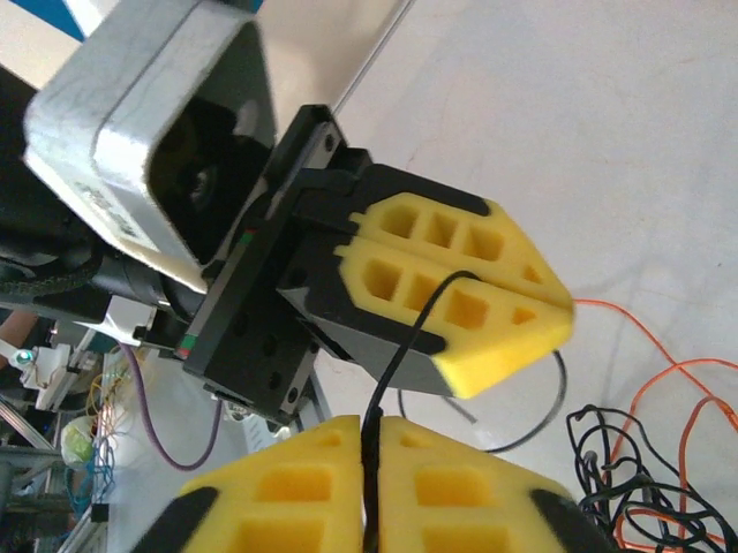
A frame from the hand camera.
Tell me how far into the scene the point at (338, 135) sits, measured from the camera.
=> about 6.5 in
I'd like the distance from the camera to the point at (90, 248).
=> about 6.3 in
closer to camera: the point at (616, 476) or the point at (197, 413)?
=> the point at (616, 476)
